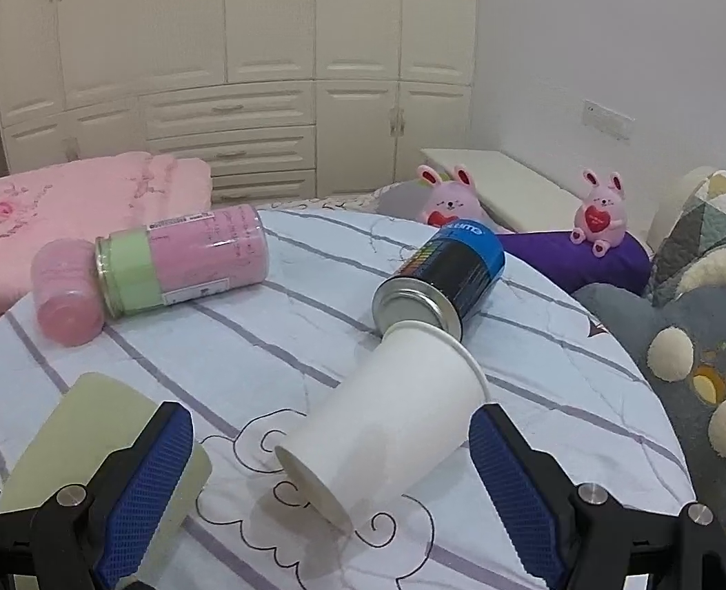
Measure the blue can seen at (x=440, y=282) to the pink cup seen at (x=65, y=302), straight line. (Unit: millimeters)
262 mm
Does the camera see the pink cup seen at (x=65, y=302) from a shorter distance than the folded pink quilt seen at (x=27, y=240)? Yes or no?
Yes
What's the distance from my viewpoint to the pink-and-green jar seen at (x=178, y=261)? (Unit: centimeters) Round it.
30 cm
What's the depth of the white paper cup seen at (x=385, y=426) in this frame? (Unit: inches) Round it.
7 in
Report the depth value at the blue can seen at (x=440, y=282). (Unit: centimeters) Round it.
26 cm
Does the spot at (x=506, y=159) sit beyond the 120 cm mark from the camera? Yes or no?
Yes
